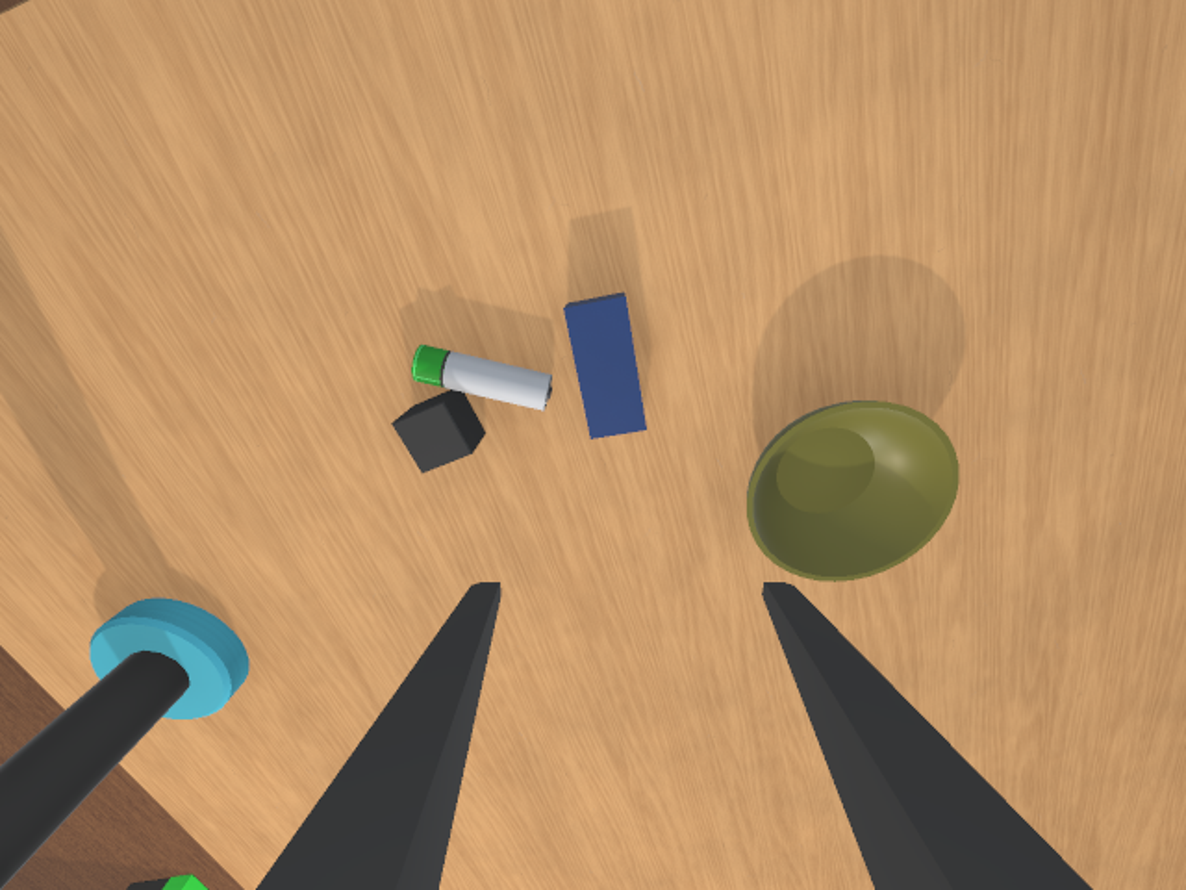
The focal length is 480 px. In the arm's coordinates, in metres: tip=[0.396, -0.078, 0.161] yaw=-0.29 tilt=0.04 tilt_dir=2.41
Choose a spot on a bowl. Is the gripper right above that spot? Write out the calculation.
Bowl: at (851, 490)
Spot straight below the gripper: (622, 433)
Gap right in the image ≈ 0.125 m
Gap up in the image ≈ -0.039 m
Image right, in the arm's axes = (cos(yaw), sin(yaw)) = (cos(-0.29), sin(-0.29)) = (0.958, -0.286)
Image up, in the arm's axes = (-sin(yaw), cos(yaw)) = (0.286, 0.958)
Move = gap right × image right + gap up × image up = 0.125 × (0.958, -0.286) + (-0.039) × (0.286, 0.958) = (0.109, -0.073) m
Goal = tip + move = (0.396, -0.078) + (0.109, -0.073) = (0.505, -0.151) m
Distance to move = √(0.109² + (-0.073)²) = 0.131 m
Lined up (within 0.02 m)? 0.131 ≥ 0.02, so no
